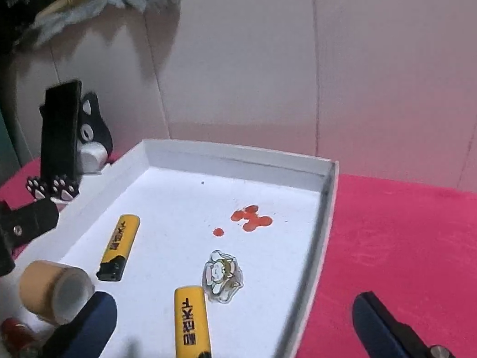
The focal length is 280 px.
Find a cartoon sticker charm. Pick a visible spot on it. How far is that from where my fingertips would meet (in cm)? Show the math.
Where the fingertips would meet: at (236, 288), depth ≈ 12.9 cm
Cartoon sticker charm: at (222, 274), depth ≈ 21.5 cm
Ahead = object depth - fingertip depth = 21.5 - 12.9 = 8.6 cm
Right of the fingertips ≈ -1.0 cm
Down from the fingertips ≈ 1.3 cm
Total distance = √(ahead² + right² + down²) = √(8.6² + (-1.0)² + 1.3²) = 8.8 cm
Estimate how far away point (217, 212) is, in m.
0.293
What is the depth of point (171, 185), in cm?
34.1
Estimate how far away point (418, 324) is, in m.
0.168
